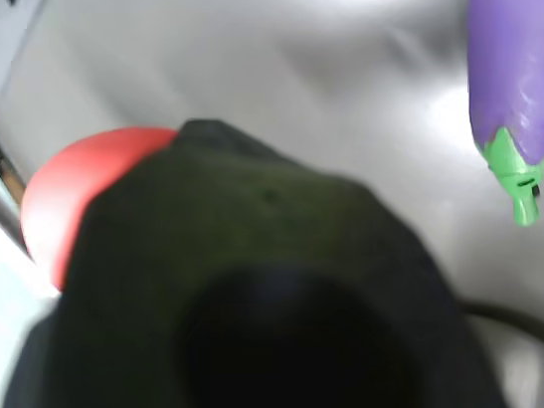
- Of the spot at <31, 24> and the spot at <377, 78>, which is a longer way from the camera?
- the spot at <31, 24>
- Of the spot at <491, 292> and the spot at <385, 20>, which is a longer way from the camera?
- the spot at <491, 292>
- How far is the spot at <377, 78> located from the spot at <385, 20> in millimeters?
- 26 millimeters
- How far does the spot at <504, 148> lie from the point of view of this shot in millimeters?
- 133 millimeters
